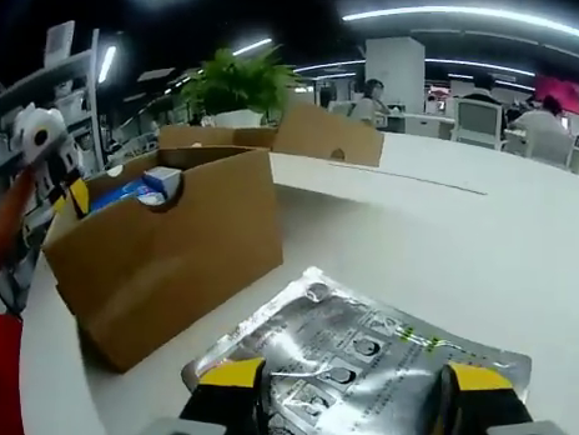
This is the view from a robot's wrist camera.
Q: So how much further back is the box at pixel (170, 251) than the crinkled silver foil pouch at pixel (363, 375), then? Tell me briefly.
A: Roughly 0.045 m.
Q: Could you work out the distance between the potted plant at pixel (232, 81) and the crinkled silver foil pouch at pixel (363, 375)? Answer in a sentence.
A: It's about 0.795 m.
Q: Can you tell how far the potted plant at pixel (232, 81) is from the camera? Answer in a sentence.
A: I'd estimate 0.700 m.
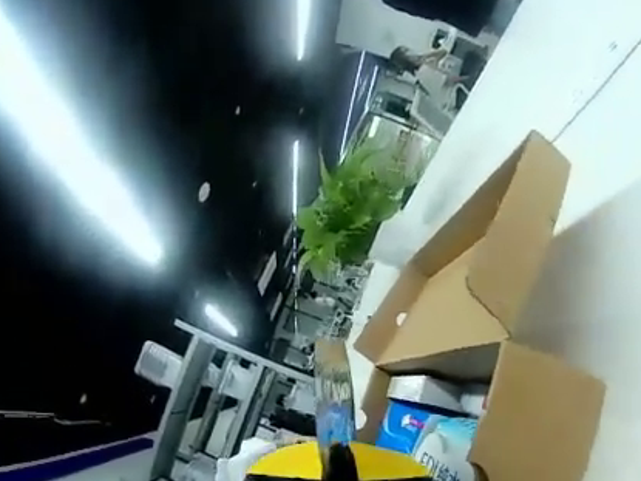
Q: So how much further back is the surface at (204, 95) than the box at pixel (504, 310), then? Tell me briefly.
A: Roughly 2.516 m.
Q: Could you work out the distance between the box at pixel (504, 310) and the green plant at pixel (351, 206)? Answer in a sentence.
A: It's about 0.649 m.
Q: Can you tell how far the surface at (224, 48) is from the camera? Answer in a sentence.
A: I'd estimate 2.566 m.
